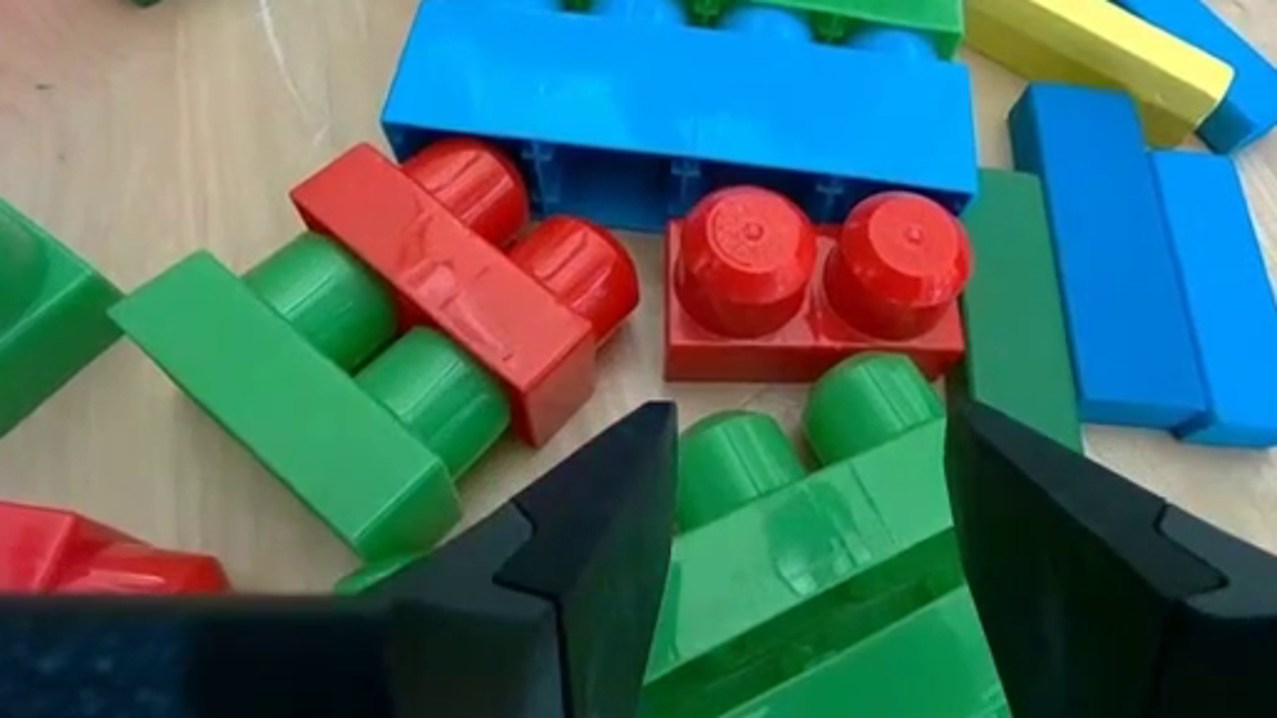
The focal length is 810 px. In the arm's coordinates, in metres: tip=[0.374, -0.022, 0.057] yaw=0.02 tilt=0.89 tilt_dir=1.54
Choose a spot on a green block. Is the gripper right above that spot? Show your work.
Green block: pixel (793, 513)
Going straight down, the gripper lands at: (788, 503)
Offset right in the picture ≈ 0.001 m
Offset up in the picture ≈ -0.002 m
Picture right, in the arm's axes = (cos(yaw), sin(yaw)) = (cos(0.02), sin(0.02)) = (1.000, 0.020)
Picture up, in the arm's axes = (-sin(yaw), cos(yaw)) = (-0.020, 1.000)
Move = offset right × picture right + offset up × picture up = 0.001 × (1.000, 0.020) + (-0.002) × (-0.020, 1.000) = (0.001, -0.002) m
Goal = tip + move = (0.374, -0.022) + (0.001, -0.002) = (0.375, -0.024) m
Length of the move = √(0.001² + (-0.002)²) = 0.002 m
Lined up (within 0.02 m)? 0.002 < 0.02, so yes
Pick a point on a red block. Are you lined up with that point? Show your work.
Red block: pixel (36, 550)
Going straight down, the gripper lands at: (788, 503)
Offset right in the picture ≈ -0.115 m
Offset up in the picture ≈ -0.012 m
Picture right, in the arm's axes = (cos(yaw), sin(yaw)) = (cos(0.02), sin(0.02)) = (1.000, 0.020)
Picture up, in the arm's axes = (-sin(yaw), cos(yaw)) = (-0.020, 1.000)
Move = offset right × picture right + offset up × picture up = -0.115 × (1.000, 0.020) + (-0.012) × (-0.020, 1.000) = (-0.115, -0.014) m
Goal = tip + move = (0.374, -0.022) + (-0.115, -0.014) = (0.259, -0.036) m
Length of the move = √((-0.115)² + (-0.014)²) = 0.116 m
Lined up (within 0.02 m)? 0.116 ≥ 0.02, so no
